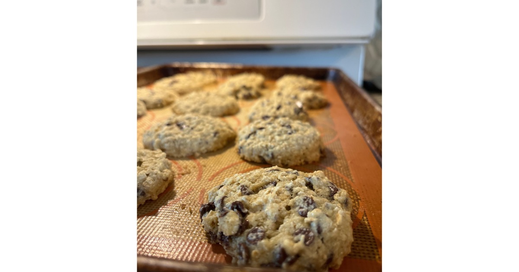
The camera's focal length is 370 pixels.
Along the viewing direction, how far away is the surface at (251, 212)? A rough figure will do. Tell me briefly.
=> About 18 centimeters.
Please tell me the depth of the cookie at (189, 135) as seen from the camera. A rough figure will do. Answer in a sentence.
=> The depth is 28 centimeters.
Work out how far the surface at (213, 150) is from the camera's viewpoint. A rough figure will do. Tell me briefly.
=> Maybe 28 centimeters.
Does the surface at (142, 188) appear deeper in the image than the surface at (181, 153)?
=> no
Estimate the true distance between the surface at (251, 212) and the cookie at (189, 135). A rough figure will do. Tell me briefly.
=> Best guess: 12 centimeters.
